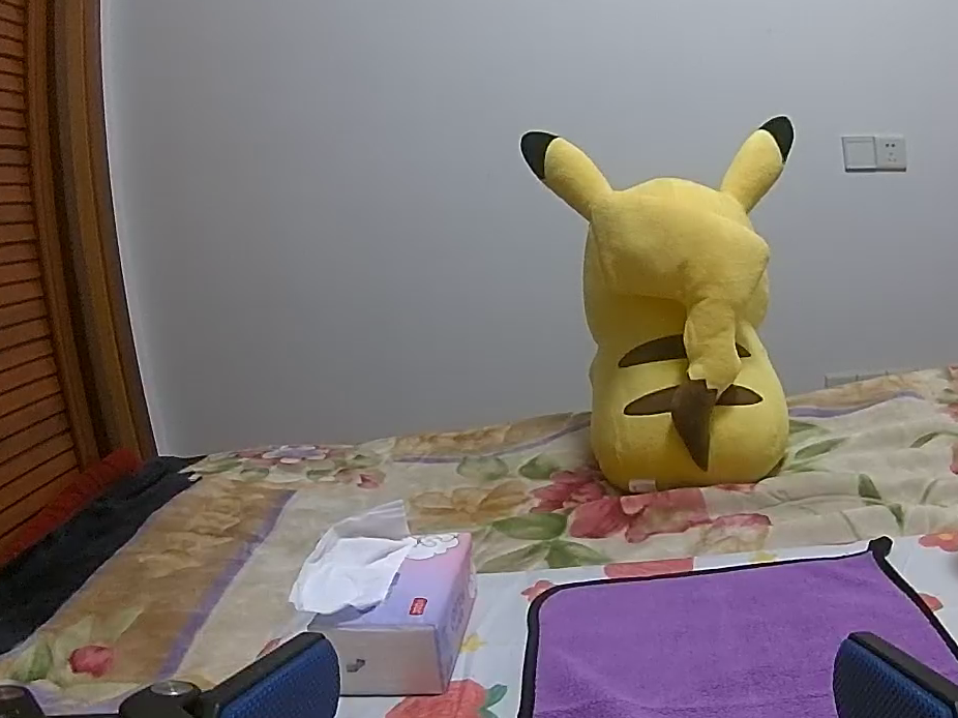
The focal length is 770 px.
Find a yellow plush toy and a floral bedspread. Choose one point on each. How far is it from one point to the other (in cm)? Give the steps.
Yellow plush toy: at (690, 401), depth ≈ 80.1 cm
Floral bedspread: at (190, 597), depth ≈ 64.0 cm
Offset in the image plane ≈ 51.2 cm
Depth offset = 80.1 - 64.0 = 16.1 cm
Straight-line distance = √(offset in the image plane² + depth offset²) = √(51.2² + 16.1²) = 53.7 cm
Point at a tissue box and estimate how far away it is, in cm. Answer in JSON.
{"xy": [397, 644], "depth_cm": 47.4}
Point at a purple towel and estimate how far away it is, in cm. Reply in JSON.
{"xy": [685, 691], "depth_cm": 45.9}
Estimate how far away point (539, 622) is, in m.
0.562
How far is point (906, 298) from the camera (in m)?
1.813
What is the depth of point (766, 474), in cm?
87.9
